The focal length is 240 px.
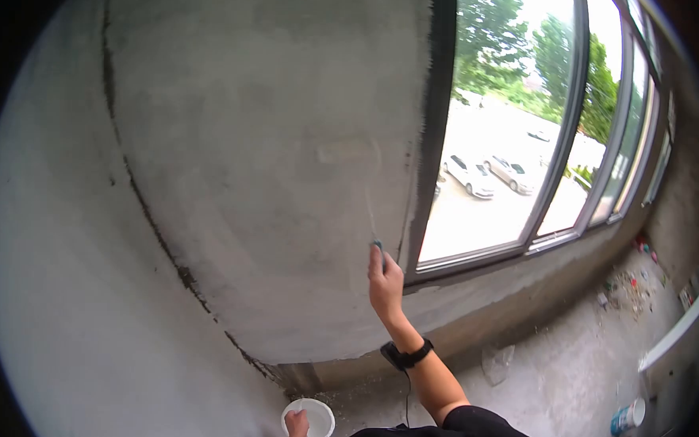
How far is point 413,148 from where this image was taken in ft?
1.442

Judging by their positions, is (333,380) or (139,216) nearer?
(139,216)

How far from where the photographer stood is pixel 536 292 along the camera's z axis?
1.173 metres

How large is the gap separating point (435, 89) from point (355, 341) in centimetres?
87.3

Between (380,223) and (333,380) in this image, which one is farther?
(333,380)

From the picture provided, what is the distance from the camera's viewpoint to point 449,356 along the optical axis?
138.0 centimetres

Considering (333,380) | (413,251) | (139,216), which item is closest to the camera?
(139,216)

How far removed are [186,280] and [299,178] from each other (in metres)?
0.385

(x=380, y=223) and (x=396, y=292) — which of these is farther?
(x=380, y=223)

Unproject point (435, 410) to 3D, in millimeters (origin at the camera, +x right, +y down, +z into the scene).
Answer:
(171, 375, 347)

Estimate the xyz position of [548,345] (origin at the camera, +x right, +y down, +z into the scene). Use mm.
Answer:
(1773, 1085, 1392)

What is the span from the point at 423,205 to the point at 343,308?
0.397 metres

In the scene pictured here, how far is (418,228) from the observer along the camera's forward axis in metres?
0.578

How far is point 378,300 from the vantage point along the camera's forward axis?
16.21 inches

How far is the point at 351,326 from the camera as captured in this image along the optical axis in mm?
793

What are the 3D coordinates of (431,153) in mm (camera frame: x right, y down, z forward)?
(164, -132, 461)

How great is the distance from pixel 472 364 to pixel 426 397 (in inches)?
58.23

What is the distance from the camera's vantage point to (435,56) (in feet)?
1.102

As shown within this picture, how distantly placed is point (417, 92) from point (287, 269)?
0.474 m

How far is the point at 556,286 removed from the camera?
4.198 ft

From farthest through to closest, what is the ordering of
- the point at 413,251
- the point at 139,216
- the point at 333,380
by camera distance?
the point at 333,380, the point at 413,251, the point at 139,216

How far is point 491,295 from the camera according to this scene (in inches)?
37.97

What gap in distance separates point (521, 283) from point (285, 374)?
1279 mm
